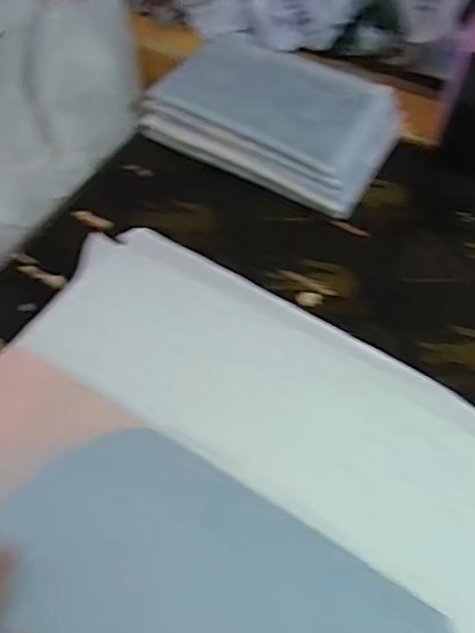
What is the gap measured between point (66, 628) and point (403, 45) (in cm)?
83.1

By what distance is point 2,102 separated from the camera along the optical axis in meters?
0.834

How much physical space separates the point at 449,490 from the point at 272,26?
73.2cm

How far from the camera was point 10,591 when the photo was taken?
0.525 meters

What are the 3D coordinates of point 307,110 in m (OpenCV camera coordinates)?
(0.096, -0.279, 0.799)

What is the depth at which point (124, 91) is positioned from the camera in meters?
0.920

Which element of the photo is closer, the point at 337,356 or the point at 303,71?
the point at 337,356

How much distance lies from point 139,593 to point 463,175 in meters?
0.627

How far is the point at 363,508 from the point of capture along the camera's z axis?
22.66 inches

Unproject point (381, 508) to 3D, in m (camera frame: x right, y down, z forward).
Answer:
(0.136, 0.181, 0.572)

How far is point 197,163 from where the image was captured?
81.4 cm

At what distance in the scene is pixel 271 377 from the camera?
62.8 centimetres

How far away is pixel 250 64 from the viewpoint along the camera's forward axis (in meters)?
0.835

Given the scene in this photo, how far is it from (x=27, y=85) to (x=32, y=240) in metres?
0.252

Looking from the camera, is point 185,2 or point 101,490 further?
point 185,2

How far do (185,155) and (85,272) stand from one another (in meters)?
0.228

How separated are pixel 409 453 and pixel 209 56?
61.2 cm

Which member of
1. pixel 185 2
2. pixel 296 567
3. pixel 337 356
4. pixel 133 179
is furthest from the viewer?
pixel 185 2

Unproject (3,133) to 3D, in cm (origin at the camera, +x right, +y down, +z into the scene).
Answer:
(-32.7, -25.5, 83.7)

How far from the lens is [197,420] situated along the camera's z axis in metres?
0.619

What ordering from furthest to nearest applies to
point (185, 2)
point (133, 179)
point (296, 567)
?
point (185, 2) > point (133, 179) > point (296, 567)

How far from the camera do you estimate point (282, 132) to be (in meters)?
0.794

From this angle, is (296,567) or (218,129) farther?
(218,129)
